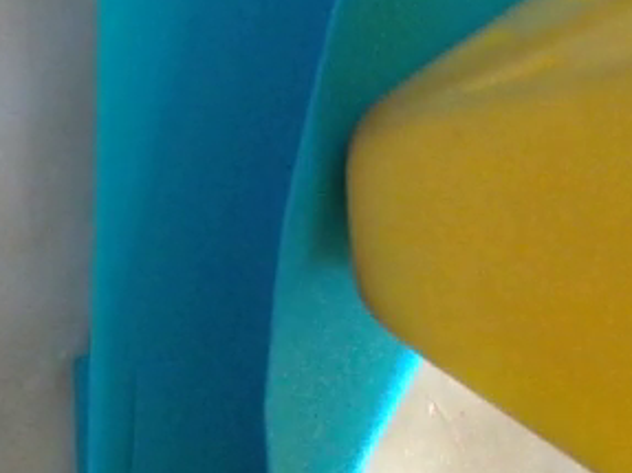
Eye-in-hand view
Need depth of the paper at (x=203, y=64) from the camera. 3.3 in
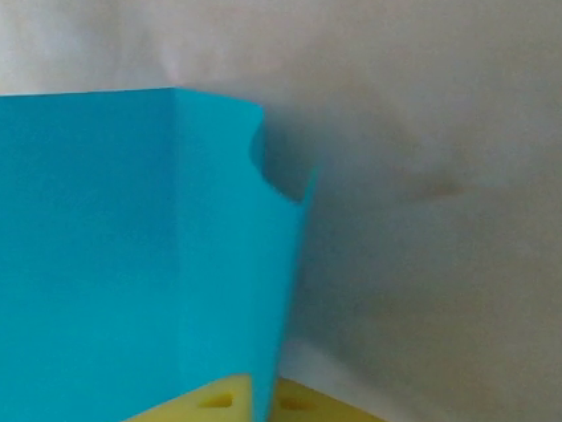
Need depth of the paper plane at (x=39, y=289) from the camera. 4.6 in
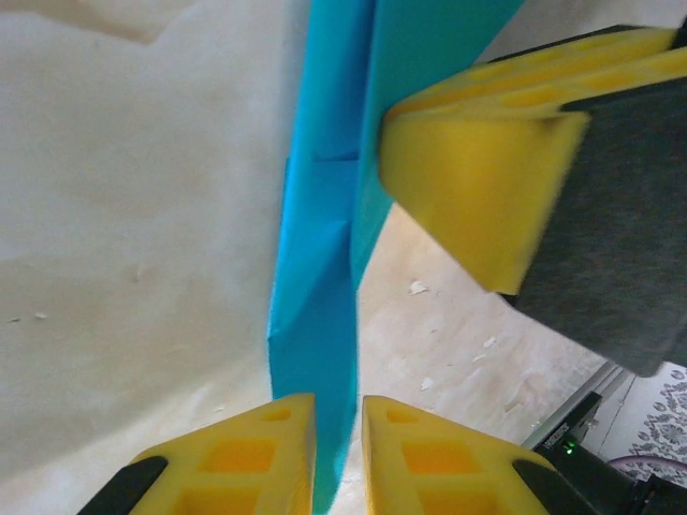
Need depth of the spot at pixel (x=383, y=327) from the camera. 5.5 in
